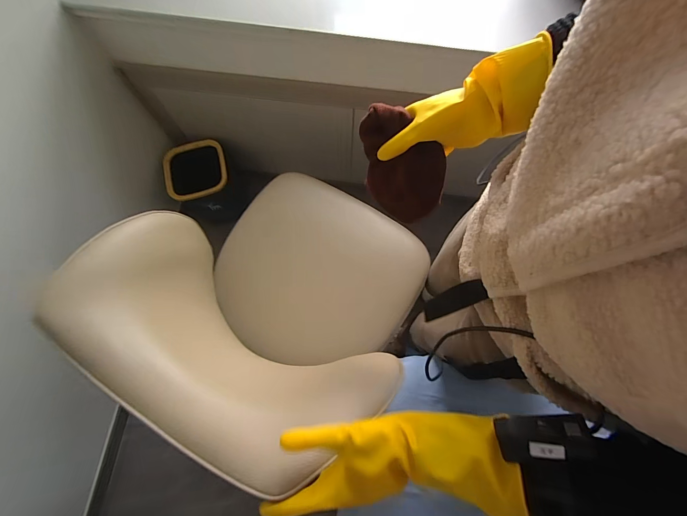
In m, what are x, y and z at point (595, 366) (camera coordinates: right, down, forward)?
(0.161, 0.069, 0.202)

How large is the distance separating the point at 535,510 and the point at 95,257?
590mm

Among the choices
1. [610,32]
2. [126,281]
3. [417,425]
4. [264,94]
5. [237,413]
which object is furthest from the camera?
[264,94]

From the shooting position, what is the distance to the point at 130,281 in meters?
0.482

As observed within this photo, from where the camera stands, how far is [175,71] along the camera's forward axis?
3.053 ft

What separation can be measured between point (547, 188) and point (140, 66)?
3.792 feet

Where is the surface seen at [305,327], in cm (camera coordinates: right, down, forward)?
(-8.0, 14.8, 66.9)

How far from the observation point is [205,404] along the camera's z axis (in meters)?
0.413

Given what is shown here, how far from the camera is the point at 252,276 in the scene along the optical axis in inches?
26.66

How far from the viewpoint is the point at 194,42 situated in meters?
0.815

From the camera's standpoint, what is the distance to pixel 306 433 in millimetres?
324

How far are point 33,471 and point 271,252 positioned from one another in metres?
1.347

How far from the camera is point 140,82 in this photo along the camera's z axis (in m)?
0.972

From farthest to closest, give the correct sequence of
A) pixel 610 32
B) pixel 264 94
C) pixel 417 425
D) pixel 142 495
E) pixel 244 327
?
pixel 142 495 > pixel 264 94 > pixel 244 327 > pixel 417 425 > pixel 610 32

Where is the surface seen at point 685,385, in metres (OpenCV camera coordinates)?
(0.150, 0.056, 0.139)

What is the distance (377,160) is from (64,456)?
5.426 feet

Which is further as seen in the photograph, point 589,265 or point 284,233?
point 284,233

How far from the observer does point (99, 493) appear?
1.196 meters

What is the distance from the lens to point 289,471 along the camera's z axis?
35.5cm

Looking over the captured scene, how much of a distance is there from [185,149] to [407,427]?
1.188 meters

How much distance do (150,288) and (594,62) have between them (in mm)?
579

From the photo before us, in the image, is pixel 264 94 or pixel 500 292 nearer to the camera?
pixel 500 292

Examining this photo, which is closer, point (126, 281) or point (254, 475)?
point (254, 475)
